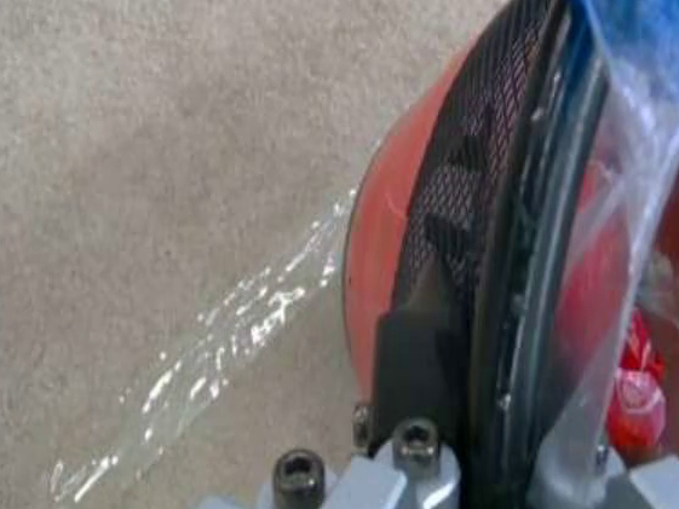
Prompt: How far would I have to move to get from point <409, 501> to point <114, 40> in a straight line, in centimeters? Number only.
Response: 44.5

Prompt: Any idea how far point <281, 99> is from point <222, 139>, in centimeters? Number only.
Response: 5.0

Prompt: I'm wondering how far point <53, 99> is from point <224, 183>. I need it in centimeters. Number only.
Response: 13.2

